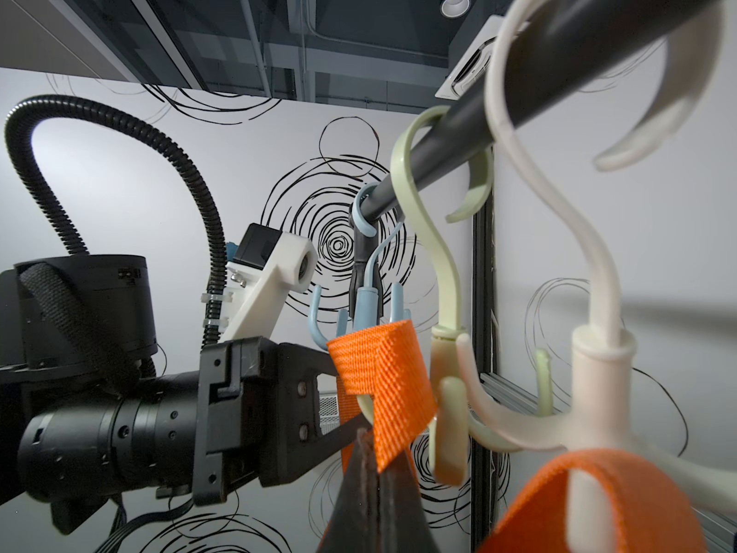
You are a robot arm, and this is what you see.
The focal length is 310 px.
1. Tell me the distance from the camera to the surface at (687,261). Use a full sentence.
Measured from the camera, the surface at (687,261) is 31.3 cm away.
2. Estimate the distance from the camera to the surface at (674,427). Use a full sentence.
From the viewpoint of this photo, the surface at (674,427) is 33.3 cm away.
3. Q: distance between the surface at (47,161) and the surface at (687,261)? Use a full sentence.
The surface at (47,161) and the surface at (687,261) sit about 91.9 cm from each other.
